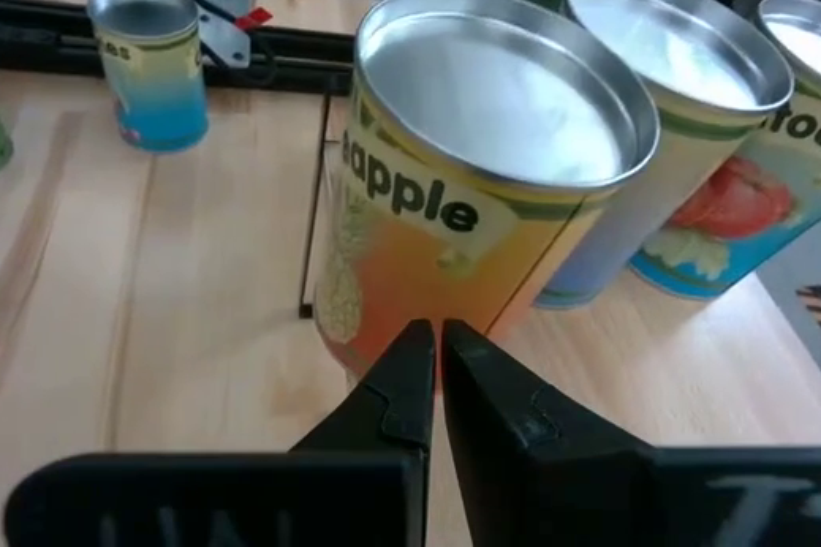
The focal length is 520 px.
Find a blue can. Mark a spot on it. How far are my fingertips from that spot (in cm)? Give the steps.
Where the fingertips would meet: at (448, 350), depth ≈ 10.9 cm
Blue can: at (144, 15), depth ≈ 34.1 cm
Forward = object depth - fingertip depth = 34.1 - 10.9 = 23.2 cm
Right of the fingertips ≈ -17.9 cm
Down from the fingertips ≈ -18.3 cm
Distance = √(forward² + right² + down²) = √(23.2² + (-17.9)² + (-18.3)²) = 34.5 cm
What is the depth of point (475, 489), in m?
0.08
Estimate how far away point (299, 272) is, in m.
0.36
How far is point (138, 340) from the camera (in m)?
0.31
